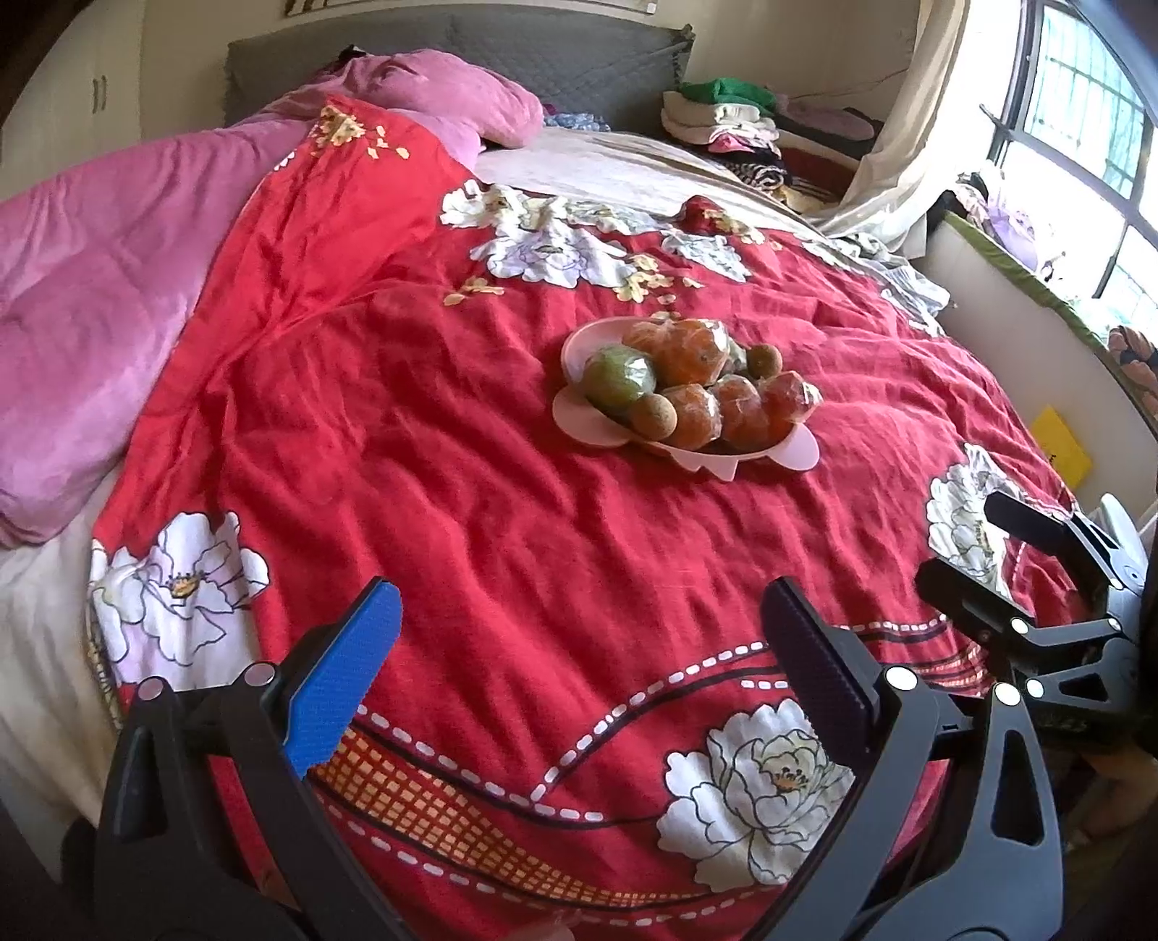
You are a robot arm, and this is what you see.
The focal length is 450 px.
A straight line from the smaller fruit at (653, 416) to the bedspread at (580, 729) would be fifteen centimetres long.
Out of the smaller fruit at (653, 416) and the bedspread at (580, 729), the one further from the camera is the smaller fruit.
